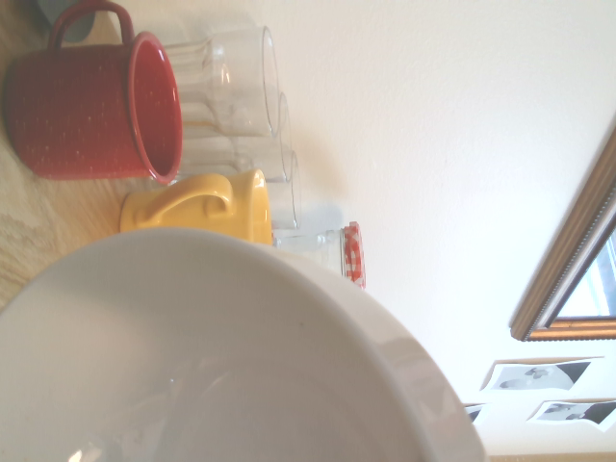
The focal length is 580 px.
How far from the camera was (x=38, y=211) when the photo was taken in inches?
14.17

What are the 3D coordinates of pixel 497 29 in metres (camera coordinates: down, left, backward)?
(-0.181, -0.172, -0.539)

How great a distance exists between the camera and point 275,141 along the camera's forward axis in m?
0.52

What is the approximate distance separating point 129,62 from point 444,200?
46.3cm

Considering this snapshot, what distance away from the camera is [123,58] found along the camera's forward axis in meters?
0.32

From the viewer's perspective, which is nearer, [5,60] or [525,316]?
[5,60]

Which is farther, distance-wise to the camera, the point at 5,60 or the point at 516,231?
the point at 516,231

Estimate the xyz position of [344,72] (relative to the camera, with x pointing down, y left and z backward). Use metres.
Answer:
(-0.149, -0.034, -0.566)

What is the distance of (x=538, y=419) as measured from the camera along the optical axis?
117.9 cm

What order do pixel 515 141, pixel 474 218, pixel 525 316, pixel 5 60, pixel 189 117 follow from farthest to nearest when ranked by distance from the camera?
1. pixel 525 316
2. pixel 474 218
3. pixel 515 141
4. pixel 189 117
5. pixel 5 60

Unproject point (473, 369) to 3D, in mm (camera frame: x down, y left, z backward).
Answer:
(243, -278, -998)

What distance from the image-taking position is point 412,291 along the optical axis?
83.0 cm

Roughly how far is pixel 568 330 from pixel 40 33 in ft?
2.72

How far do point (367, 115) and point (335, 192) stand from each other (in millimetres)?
113

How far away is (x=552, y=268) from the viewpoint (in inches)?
30.71

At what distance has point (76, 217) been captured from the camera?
0.41 m

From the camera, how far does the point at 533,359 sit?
38.78 inches

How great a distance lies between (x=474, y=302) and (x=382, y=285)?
0.476 ft

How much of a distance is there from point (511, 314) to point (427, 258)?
0.652ft

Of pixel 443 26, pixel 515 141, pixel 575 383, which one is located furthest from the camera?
pixel 575 383

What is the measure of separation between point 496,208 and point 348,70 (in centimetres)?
27.1

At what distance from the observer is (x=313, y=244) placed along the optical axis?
66.4cm

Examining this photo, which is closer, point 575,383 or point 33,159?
point 33,159
